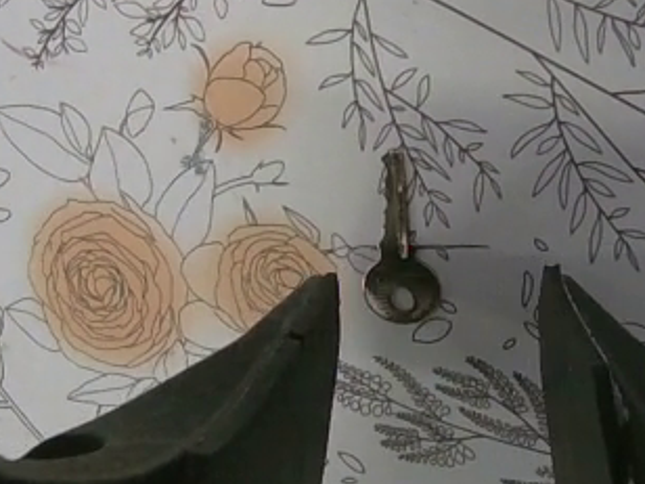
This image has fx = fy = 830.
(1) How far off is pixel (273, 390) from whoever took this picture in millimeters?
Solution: 98
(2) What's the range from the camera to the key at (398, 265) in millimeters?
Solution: 161
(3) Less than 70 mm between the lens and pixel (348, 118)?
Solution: No.
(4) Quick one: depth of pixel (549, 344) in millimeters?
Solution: 134
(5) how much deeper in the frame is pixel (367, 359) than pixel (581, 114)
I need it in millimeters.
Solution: 30
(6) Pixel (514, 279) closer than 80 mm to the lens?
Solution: No.
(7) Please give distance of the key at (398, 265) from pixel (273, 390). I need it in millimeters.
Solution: 67
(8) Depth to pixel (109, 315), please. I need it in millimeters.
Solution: 192
